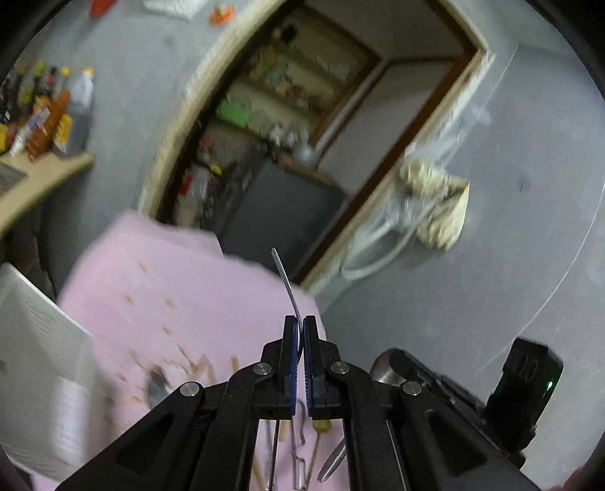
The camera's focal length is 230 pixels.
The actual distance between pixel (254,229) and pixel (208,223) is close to 0.600 m.
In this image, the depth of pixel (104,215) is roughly 0.552 m.
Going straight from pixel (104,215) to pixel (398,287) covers 1.038 m.
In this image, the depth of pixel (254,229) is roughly 1.141 m.
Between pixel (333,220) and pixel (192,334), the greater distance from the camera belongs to pixel (333,220).
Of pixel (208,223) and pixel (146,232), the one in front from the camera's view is pixel (146,232).
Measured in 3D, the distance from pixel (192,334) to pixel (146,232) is 0.218 m.
